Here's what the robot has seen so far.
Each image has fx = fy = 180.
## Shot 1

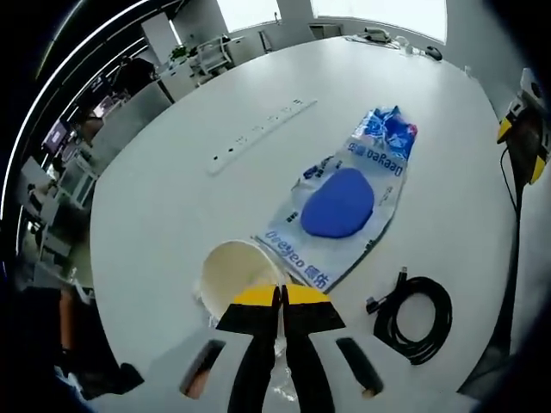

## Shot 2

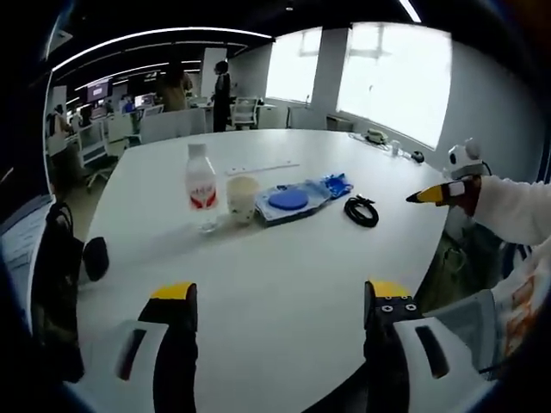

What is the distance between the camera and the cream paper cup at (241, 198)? The camera is 33.6 centimeters from the cream paper cup at (241, 198).
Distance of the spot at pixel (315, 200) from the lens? Looks like 47.2 centimeters.
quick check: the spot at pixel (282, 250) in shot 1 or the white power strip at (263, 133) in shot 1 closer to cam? The spot at pixel (282, 250) in shot 1 is nearer the lens.
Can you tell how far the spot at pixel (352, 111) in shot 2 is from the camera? I'd say 247.0 centimeters.
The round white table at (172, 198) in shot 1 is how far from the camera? Depth: 30.6 centimeters.
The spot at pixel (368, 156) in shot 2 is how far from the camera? That's 102.7 centimeters.
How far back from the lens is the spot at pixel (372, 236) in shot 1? 19.0 centimeters.
